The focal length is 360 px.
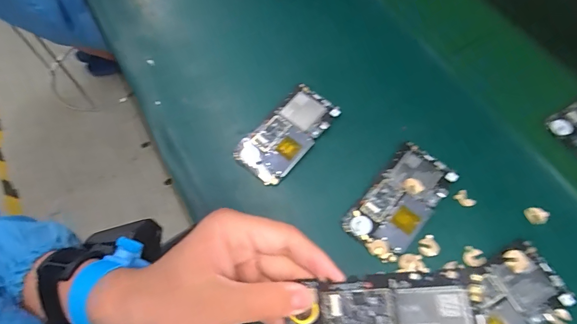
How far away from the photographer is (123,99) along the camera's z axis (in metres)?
1.318

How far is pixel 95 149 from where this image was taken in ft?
4.228

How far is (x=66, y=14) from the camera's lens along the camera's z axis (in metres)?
0.866

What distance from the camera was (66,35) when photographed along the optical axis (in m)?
0.905

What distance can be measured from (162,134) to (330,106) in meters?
0.204

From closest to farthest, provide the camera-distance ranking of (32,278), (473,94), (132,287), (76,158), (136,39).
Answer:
(132,287) < (32,278) < (473,94) < (136,39) < (76,158)

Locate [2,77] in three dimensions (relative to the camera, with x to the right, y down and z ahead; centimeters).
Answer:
(-107.8, -32.0, 137.6)

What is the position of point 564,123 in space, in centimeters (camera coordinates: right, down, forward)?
(31.8, -4.4, 42.0)

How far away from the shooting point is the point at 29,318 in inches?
10.40

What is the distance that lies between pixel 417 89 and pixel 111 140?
1.149 m

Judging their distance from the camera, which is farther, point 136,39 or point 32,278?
point 136,39

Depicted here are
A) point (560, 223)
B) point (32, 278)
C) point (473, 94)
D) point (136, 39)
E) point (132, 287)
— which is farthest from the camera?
point (136, 39)

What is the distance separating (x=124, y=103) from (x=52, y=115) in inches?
10.98

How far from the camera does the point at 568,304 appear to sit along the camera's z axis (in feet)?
1.083

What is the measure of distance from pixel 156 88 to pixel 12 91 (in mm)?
1263

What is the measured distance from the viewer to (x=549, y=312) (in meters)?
0.329

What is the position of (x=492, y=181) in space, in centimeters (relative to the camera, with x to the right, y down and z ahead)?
(21.7, 2.1, 38.8)

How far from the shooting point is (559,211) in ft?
1.219

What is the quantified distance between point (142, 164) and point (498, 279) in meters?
1.167

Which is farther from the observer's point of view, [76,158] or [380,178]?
[76,158]

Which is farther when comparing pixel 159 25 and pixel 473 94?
pixel 159 25

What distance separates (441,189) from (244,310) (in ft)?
0.834

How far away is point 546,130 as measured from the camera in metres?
0.418
